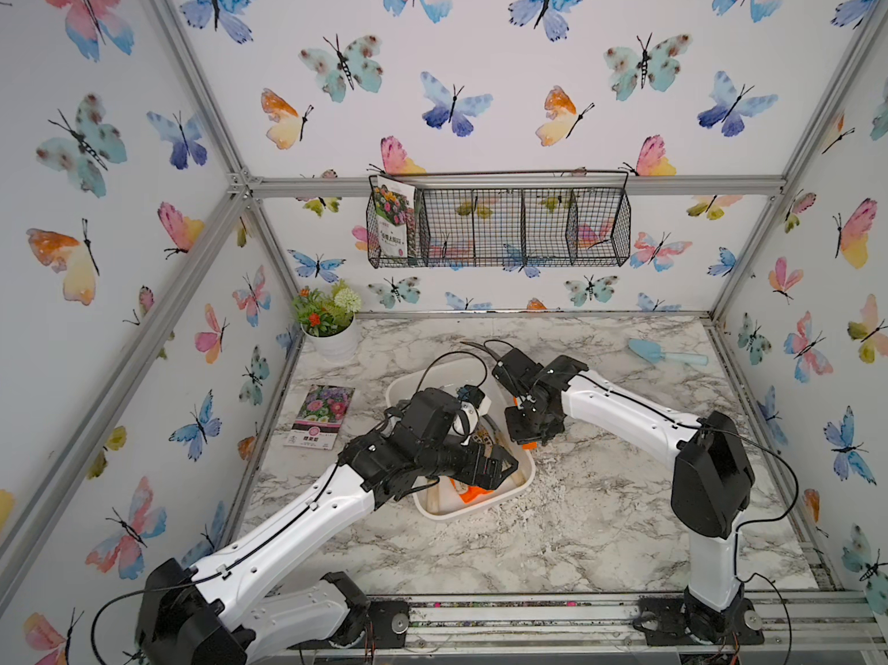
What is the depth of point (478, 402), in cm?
69.3
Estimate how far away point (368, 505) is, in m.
0.510
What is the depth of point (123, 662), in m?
0.657
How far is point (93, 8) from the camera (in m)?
0.623
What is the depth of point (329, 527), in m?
0.479
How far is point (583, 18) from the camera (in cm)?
74.2
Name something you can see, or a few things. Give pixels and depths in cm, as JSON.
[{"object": "seed packet in basket", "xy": [395, 202], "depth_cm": 88.7}, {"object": "potted artificial flower plant", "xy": [327, 323], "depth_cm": 102.2}, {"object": "teal plastic garden trowel", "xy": [652, 350], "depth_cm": 115.2}]
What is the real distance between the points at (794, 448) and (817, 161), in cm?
62.1
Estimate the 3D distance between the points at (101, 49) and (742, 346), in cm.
142.3
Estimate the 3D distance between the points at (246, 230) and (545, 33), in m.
0.751
